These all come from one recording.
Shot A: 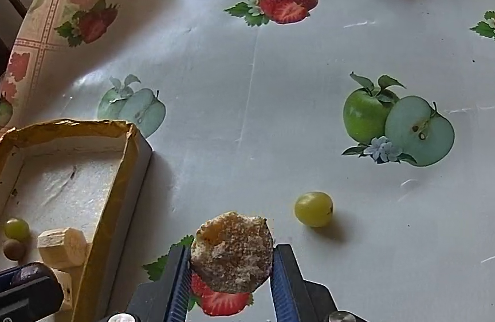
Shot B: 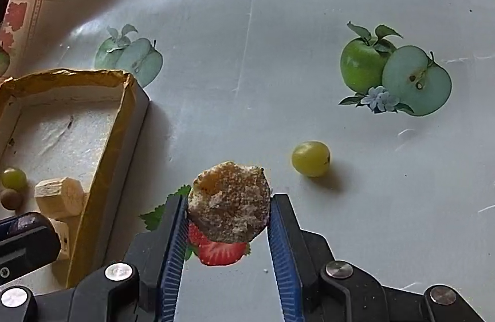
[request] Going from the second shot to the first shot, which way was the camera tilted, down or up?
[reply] up
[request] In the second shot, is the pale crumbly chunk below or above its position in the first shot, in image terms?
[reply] above
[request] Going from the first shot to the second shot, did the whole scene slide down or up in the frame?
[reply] up
